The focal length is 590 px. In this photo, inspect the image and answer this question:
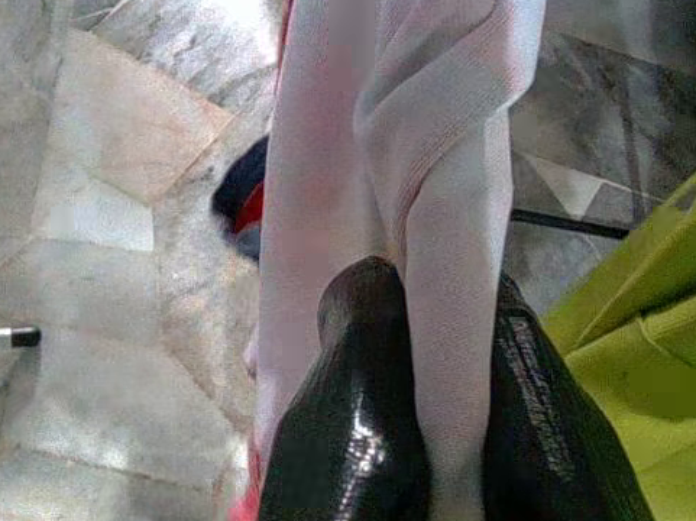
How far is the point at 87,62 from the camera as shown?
93.9cm

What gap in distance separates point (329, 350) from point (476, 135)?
0.095 feet

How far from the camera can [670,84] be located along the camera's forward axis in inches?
38.43

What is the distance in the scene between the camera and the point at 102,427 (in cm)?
71.8

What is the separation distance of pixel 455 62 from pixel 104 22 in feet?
3.510

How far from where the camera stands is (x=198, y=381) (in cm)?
74.9

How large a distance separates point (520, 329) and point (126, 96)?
0.965 m

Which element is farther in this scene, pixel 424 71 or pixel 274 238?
pixel 274 238

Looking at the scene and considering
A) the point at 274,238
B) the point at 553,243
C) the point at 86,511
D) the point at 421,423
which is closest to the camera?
the point at 421,423

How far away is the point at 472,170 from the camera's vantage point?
0.202 ft

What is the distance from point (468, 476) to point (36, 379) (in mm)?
791

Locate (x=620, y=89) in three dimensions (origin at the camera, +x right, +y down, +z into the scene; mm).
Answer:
(467, -294, 972)

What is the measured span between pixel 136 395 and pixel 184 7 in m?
0.664

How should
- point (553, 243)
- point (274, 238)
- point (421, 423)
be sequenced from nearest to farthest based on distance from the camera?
point (421, 423)
point (274, 238)
point (553, 243)

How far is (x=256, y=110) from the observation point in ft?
3.046

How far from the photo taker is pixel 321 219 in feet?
0.382

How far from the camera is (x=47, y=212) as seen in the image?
0.830 meters

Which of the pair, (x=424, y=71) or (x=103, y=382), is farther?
(x=103, y=382)

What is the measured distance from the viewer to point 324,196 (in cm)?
11.5

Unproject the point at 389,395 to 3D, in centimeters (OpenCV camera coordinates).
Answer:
(0.4, 1.4, 6.0)

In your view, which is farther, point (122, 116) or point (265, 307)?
point (122, 116)

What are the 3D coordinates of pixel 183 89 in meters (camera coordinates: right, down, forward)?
(-0.263, -0.274, 0.936)

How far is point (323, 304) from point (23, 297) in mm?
810
